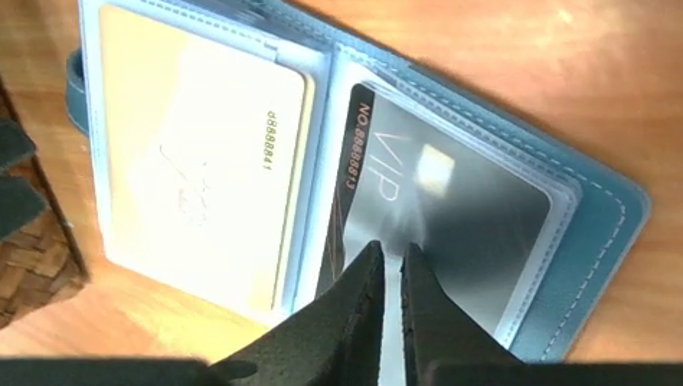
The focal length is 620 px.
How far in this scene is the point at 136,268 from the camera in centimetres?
23.0

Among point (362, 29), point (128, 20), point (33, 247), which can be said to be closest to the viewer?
point (362, 29)

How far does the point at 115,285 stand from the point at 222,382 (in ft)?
0.841

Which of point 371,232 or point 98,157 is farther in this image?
point 98,157

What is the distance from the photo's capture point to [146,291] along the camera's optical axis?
0.266 meters

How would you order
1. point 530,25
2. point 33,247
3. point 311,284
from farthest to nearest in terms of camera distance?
point 33,247 > point 311,284 > point 530,25

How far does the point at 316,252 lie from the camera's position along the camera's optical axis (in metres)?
0.177

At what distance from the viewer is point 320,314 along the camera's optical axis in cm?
10.0

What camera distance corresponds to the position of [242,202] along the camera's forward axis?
0.181 meters

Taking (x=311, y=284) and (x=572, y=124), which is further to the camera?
(x=311, y=284)

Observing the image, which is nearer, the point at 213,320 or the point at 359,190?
the point at 359,190

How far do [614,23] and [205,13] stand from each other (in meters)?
0.094

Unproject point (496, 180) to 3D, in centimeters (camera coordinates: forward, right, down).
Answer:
(12.9, 3.3, -0.3)

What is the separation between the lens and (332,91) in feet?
0.483

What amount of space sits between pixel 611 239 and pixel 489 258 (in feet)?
0.092

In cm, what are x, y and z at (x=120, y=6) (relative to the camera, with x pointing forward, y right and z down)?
(16.2, -5.5, -4.7)

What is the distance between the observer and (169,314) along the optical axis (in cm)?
26.2

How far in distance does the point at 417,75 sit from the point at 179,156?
0.082 metres

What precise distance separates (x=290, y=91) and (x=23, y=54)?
0.142 m

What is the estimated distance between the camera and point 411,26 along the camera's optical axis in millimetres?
131

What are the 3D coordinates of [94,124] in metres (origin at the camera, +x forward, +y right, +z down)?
(0.195, -0.073, -0.021)

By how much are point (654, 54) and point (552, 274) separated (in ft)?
0.171

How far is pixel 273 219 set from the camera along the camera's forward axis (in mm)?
179
